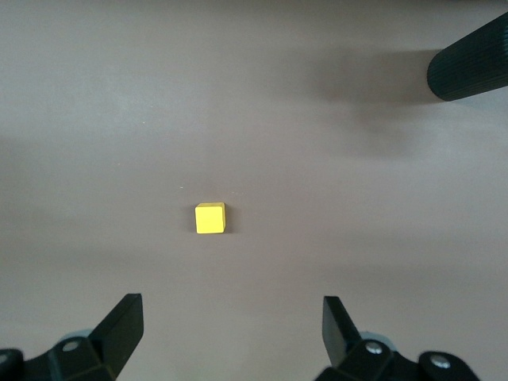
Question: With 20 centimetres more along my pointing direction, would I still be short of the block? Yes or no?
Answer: Yes.

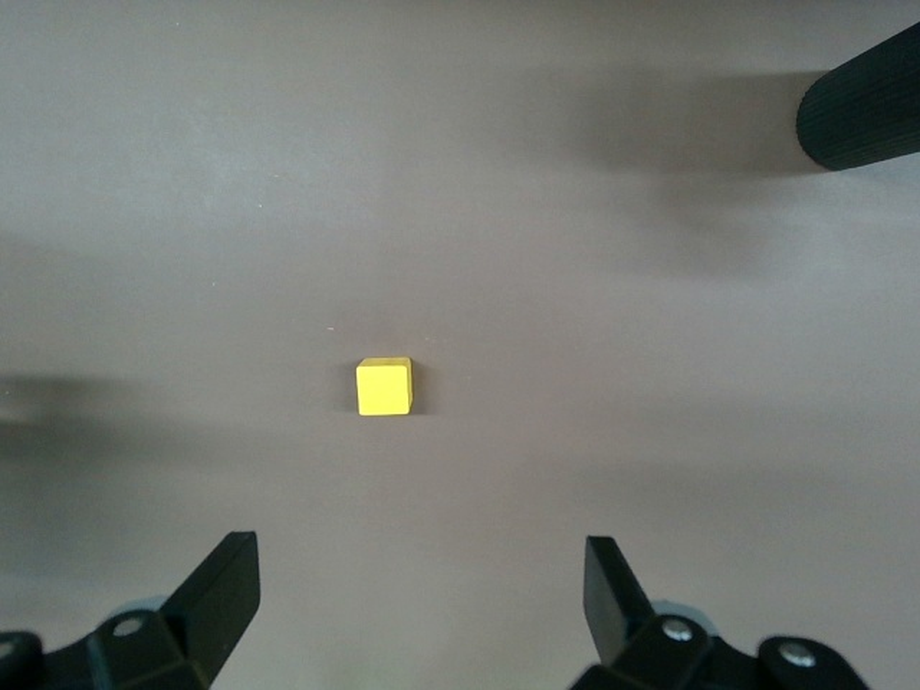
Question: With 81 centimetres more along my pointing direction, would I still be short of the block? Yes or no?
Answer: No.

